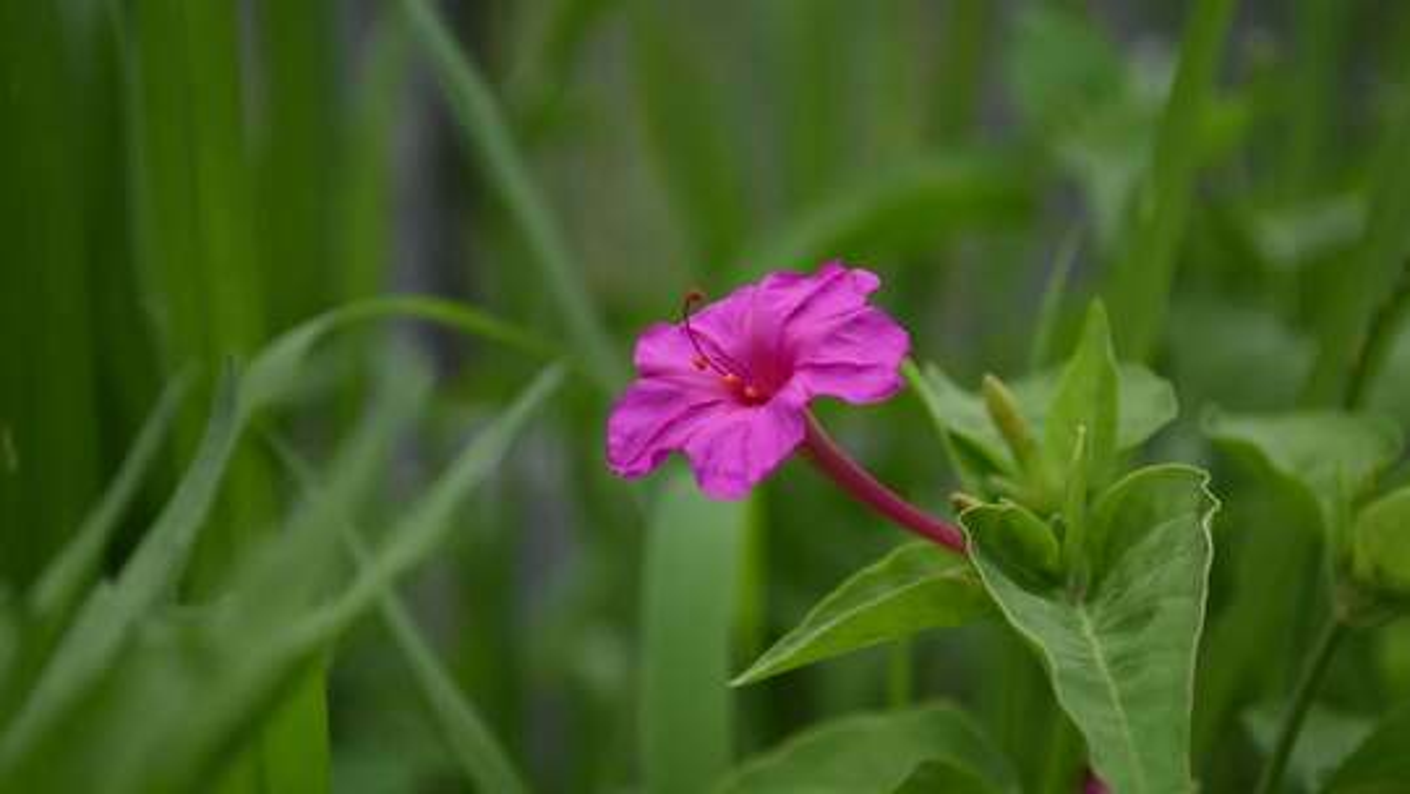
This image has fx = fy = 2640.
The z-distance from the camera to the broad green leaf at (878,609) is 8.7 inches.
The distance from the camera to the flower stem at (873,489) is 9.4 inches.
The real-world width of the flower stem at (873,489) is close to 0.1 inches.
